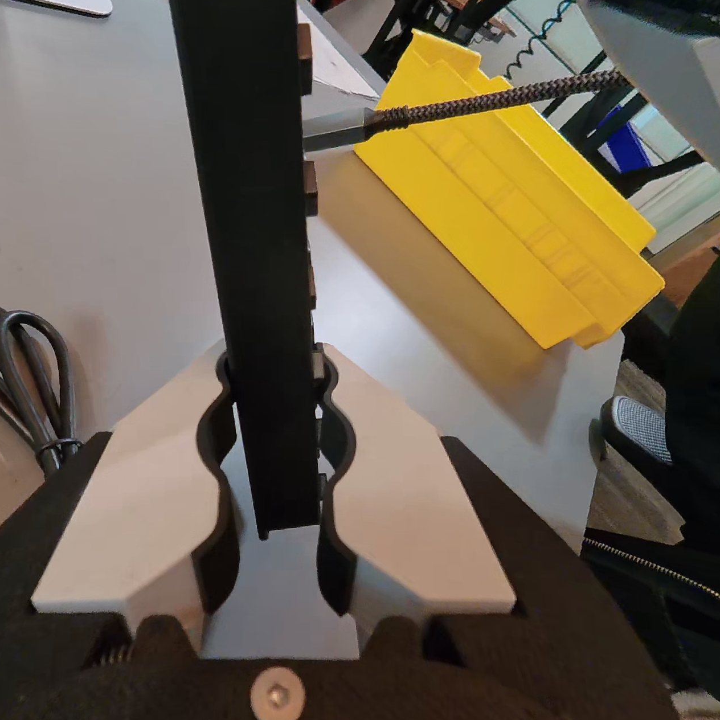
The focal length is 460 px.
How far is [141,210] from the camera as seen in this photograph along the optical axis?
22.9 cm

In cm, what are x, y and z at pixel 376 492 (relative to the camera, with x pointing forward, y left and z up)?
(8.1, -0.2, -2.4)

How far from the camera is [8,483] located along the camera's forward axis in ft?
0.40

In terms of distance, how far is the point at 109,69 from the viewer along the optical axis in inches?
11.20

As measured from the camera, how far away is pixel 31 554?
6.0 cm

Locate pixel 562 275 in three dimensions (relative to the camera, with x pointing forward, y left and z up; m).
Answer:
(0.420, -0.161, 0.067)

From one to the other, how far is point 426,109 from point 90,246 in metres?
0.15

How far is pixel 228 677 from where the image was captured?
0.05 metres

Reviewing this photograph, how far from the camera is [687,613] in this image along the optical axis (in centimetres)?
32.4

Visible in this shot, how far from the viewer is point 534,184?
399 millimetres

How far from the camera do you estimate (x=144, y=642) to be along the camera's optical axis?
0.173ft

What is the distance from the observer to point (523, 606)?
0.07 metres

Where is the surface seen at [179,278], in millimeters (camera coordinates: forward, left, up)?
(218, 91, 40)

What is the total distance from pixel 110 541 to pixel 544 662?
0.203 ft
